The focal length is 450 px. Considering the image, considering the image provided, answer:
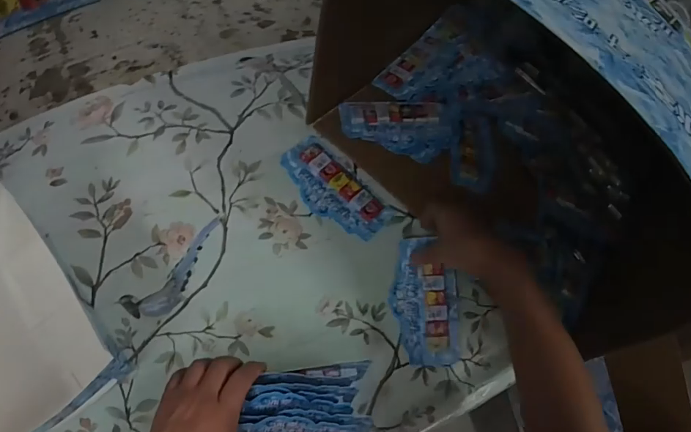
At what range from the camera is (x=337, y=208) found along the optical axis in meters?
0.550

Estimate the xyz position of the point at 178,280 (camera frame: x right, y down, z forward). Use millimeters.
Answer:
(-182, 69, 466)

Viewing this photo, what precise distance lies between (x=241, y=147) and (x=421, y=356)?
0.332 meters

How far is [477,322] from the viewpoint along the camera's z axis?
0.531 m

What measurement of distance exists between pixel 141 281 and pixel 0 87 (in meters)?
0.426

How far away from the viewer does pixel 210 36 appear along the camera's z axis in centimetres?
64.5

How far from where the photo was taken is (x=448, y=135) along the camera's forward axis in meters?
0.608

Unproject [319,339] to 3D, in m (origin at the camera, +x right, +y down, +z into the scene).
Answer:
(-0.026, 0.132, 0.473)

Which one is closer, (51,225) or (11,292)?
(11,292)

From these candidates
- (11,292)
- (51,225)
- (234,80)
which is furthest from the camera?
(234,80)

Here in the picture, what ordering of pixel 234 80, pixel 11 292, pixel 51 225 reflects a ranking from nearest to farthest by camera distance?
pixel 11 292 < pixel 51 225 < pixel 234 80

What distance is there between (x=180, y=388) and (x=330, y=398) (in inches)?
5.49

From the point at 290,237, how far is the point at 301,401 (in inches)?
7.89

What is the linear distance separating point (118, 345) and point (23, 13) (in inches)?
23.37

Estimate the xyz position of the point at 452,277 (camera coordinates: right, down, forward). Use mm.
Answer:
(129, 67, 526)

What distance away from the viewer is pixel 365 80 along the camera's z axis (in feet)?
2.079

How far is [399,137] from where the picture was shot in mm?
592

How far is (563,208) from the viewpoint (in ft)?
1.986

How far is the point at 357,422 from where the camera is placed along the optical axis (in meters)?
0.390

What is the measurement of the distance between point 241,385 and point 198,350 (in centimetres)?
10.7

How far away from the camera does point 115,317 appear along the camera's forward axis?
429mm

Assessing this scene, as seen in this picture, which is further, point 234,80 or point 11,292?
point 234,80
